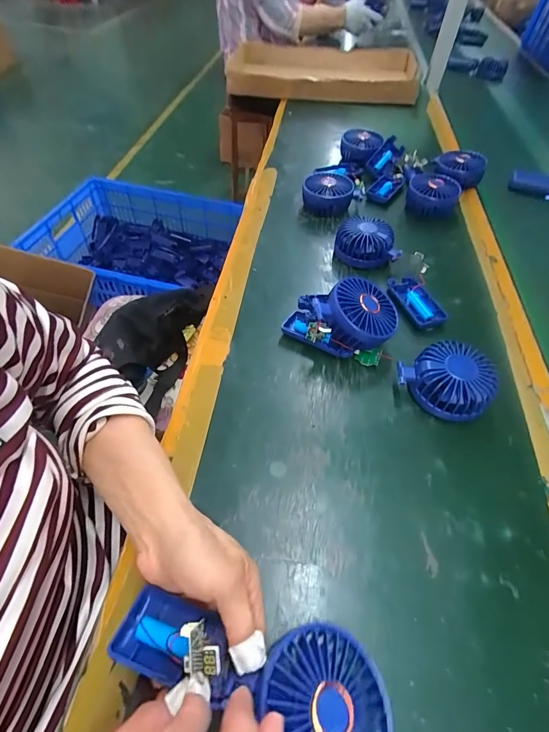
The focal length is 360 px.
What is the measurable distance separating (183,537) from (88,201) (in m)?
1.504

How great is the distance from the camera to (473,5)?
5.819 ft

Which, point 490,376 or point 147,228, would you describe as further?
point 147,228

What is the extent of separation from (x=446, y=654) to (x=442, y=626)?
1.8 centimetres

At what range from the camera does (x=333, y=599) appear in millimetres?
304

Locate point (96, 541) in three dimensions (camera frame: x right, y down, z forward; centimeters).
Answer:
(-17.2, 16.9, 36.2)

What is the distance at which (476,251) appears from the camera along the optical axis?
1.877 feet

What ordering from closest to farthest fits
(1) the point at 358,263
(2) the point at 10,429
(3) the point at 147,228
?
(2) the point at 10,429, (1) the point at 358,263, (3) the point at 147,228

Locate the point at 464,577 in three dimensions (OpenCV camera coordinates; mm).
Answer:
(161, 179, 312)

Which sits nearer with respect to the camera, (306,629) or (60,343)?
(306,629)

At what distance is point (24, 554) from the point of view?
229 mm

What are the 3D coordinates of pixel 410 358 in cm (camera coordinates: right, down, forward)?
(16.9, -0.9, 44.9)

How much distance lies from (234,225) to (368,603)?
1242 mm

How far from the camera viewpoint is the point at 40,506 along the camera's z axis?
242 millimetres

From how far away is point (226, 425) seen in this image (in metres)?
0.391

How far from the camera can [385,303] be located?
17.30 inches

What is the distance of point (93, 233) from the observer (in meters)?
1.391

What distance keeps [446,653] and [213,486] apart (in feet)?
0.747

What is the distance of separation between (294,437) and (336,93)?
1023mm

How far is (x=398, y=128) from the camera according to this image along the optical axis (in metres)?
0.937

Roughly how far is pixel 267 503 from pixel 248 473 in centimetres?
3.4

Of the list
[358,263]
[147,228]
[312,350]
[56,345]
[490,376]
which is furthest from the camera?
[147,228]
